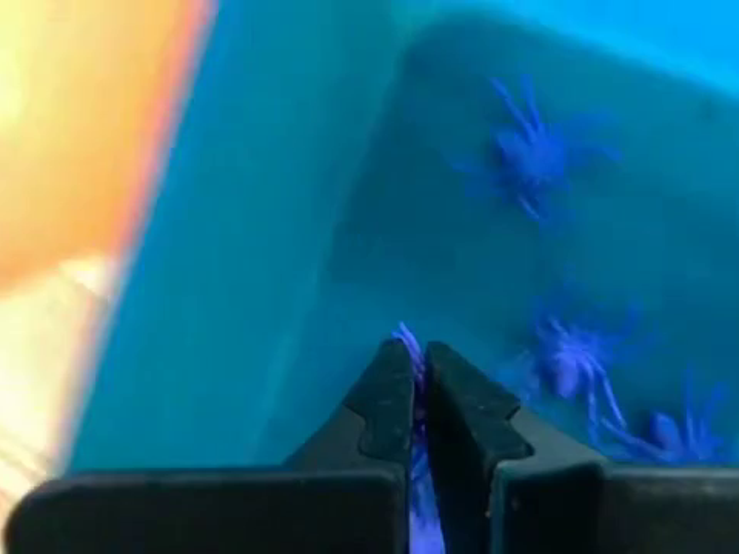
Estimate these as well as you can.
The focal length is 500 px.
Quick one: depth of the surface at (607, 197), in cm? No need to be exact. Use a full sentence. The image puts the surface at (607, 197) at a depth of 11 centimetres.
Quick one: depth of the surface at (708, 170), in cm? No need to be exact. Use a full sentence. The image puts the surface at (708, 170) at a depth of 11 centimetres.
Quick one: depth of the surface at (735, 106), in cm? No need to be exact. Use a full sentence. The image puts the surface at (735, 106) at a depth of 10 centimetres.
Quick one: depth of the surface at (350, 431), in cm? No need to be exact. Use a full sentence. The image puts the surface at (350, 431) at a depth of 7 centimetres.
Quick one: depth of the surface at (351, 493), in cm? No need to be exact. Use a full sentence. The image puts the surface at (351, 493) at a depth of 3 centimetres.
Quick one: depth of the surface at (368, 88), in cm? No need to be exact. Use a full sentence. The image puts the surface at (368, 88) at a depth of 11 centimetres.
